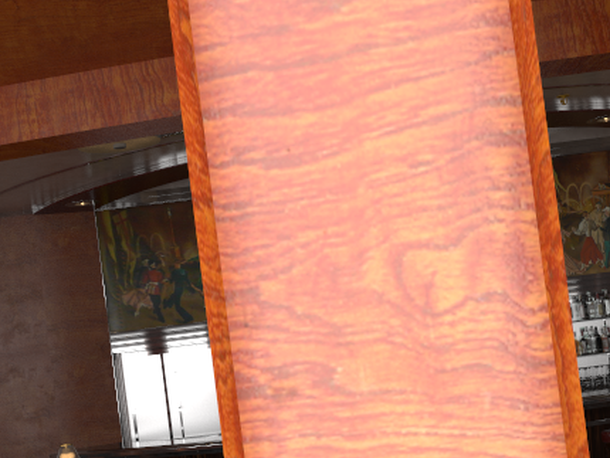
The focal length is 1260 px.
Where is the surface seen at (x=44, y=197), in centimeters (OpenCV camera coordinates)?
(-261, -31, 1260)

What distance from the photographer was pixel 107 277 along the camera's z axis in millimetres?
13487

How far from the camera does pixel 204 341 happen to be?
13.5 metres

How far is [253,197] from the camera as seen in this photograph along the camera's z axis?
168cm

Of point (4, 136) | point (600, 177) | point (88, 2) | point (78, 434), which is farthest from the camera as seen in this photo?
point (600, 177)

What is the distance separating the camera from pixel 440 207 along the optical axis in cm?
167

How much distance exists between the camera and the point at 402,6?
1697mm

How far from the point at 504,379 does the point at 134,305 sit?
1203 centimetres

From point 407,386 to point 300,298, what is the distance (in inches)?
7.2

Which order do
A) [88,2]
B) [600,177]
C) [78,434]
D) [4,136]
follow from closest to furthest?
[88,2], [4,136], [78,434], [600,177]

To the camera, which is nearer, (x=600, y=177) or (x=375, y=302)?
(x=375, y=302)

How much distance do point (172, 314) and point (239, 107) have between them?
11.9 meters

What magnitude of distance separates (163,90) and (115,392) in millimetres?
9409

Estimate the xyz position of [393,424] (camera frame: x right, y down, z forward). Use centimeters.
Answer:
(12, 26, 164)

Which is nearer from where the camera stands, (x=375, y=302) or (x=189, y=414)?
(x=375, y=302)

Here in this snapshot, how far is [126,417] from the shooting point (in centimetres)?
1351

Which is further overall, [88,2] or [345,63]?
[88,2]

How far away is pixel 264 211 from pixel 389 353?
0.25 meters

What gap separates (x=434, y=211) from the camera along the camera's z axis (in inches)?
65.6

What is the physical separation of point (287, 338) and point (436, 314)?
0.20m

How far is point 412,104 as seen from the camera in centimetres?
168

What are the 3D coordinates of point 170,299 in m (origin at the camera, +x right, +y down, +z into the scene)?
(-1.45, 0.76, 13.50)

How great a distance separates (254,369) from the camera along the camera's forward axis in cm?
166
